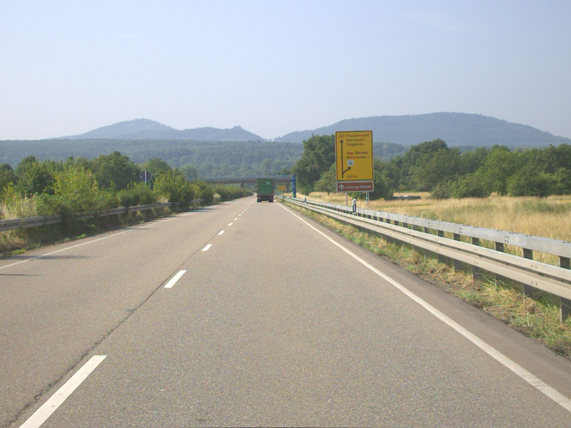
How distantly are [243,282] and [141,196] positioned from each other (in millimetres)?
42799

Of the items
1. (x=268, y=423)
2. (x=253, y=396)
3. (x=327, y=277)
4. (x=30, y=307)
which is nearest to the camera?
(x=268, y=423)

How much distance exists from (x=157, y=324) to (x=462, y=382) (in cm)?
504

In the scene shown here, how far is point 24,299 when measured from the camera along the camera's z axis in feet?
55.6

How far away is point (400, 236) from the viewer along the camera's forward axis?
34.0m

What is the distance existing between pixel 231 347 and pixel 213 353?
39 cm

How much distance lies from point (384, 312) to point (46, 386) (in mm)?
6594

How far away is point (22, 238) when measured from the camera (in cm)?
3410

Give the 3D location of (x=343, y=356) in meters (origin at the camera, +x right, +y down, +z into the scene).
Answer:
(0.53, 1.30, 11.23)

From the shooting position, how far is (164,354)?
449 inches

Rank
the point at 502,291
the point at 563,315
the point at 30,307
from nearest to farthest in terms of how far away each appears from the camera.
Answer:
1. the point at 563,315
2. the point at 30,307
3. the point at 502,291

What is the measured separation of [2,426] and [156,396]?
57.0 inches

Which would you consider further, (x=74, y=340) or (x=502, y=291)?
(x=502, y=291)

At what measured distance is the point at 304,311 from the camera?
15532mm

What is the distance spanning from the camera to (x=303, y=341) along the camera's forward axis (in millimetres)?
12336

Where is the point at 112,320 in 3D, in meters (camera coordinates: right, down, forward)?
(-2.02, 1.23, 14.27)

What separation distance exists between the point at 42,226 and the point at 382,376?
29058 mm

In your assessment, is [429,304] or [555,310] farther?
[429,304]

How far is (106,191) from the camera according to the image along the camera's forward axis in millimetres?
48762

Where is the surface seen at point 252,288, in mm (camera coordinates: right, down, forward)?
(-506, 1143, 18867)

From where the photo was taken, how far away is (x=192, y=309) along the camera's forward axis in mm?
15587

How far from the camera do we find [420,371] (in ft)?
34.2

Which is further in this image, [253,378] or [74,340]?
[74,340]
